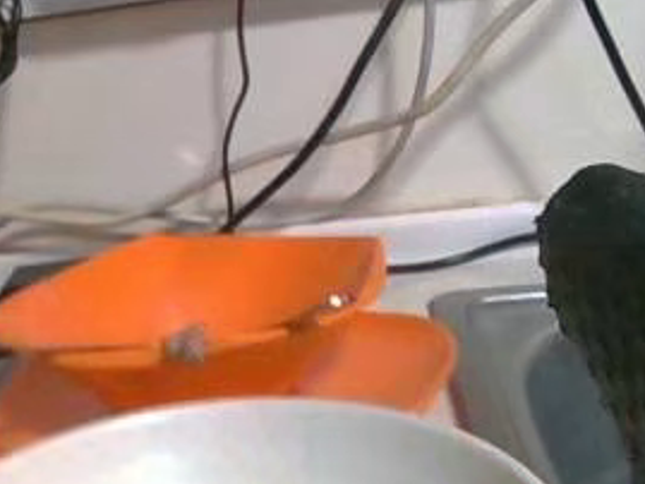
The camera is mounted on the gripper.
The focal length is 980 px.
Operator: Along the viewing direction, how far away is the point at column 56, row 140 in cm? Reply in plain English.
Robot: Around 66.1 cm.
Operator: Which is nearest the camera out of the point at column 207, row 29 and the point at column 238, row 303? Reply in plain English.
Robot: The point at column 238, row 303 is closer to the camera.
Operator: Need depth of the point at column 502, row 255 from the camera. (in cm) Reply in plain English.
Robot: The point at column 502, row 255 sits about 64.3 cm away.
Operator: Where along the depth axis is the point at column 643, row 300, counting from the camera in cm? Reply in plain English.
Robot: It's roughly 8.8 cm from the lens.
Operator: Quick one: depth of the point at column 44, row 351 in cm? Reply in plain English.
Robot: That's 40.4 cm.
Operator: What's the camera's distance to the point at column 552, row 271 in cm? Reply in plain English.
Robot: Roughly 10.5 cm from the viewpoint.
